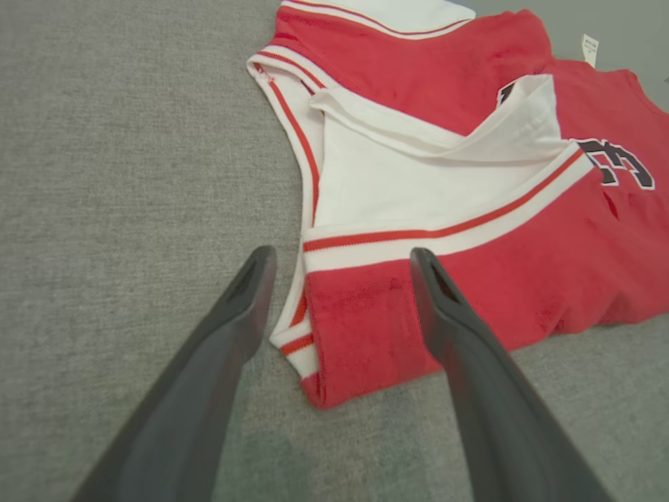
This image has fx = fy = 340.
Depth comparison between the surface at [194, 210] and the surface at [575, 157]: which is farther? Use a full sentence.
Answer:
Between the surface at [194, 210] and the surface at [575, 157], the greater distance from the camera belongs to the surface at [575, 157].
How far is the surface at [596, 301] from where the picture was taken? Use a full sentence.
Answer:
Along the camera's viewing axis, the surface at [596, 301] is 14.1 cm out.
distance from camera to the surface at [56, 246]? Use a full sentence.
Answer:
Looking through the camera, the surface at [56, 246] is about 10.7 cm away.
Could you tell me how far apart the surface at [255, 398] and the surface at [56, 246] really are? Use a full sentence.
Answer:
Between the surface at [255, 398] and the surface at [56, 246], the distance is 8.0 cm.
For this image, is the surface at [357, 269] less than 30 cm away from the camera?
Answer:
yes
